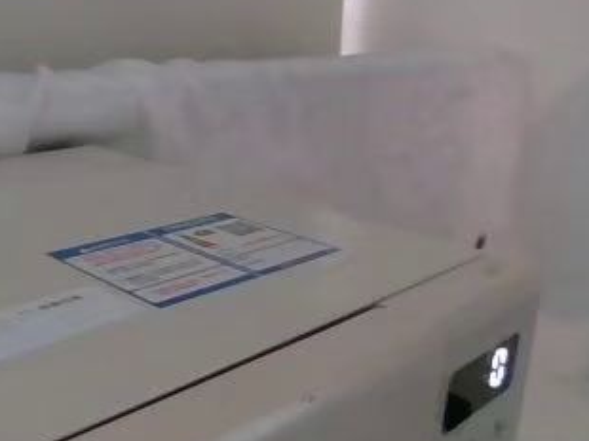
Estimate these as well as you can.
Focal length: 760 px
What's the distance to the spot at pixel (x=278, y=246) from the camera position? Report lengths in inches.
About 11.7 in.

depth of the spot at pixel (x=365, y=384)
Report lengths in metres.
About 0.208 m.

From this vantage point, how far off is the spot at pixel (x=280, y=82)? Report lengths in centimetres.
About 60.2 cm.

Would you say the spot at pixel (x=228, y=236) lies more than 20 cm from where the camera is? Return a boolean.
True

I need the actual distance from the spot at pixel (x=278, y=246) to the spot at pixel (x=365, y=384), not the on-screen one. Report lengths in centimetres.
About 9.9 cm.

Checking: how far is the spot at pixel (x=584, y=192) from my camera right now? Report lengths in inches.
About 34.3 in.

